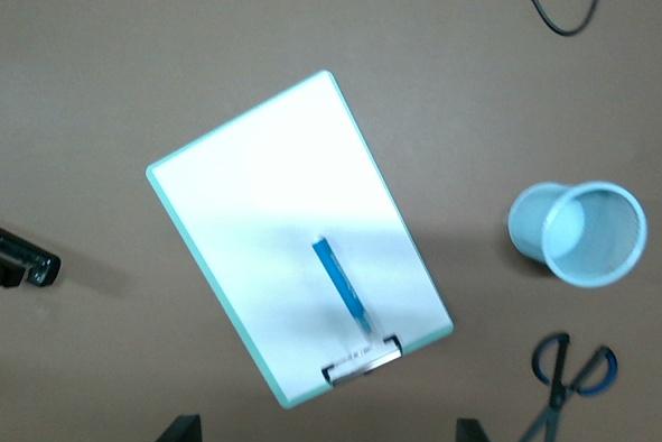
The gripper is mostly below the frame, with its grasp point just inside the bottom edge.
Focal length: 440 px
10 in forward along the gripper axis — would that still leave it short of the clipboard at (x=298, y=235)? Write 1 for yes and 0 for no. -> 1
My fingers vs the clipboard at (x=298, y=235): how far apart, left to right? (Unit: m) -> left 0.054 m
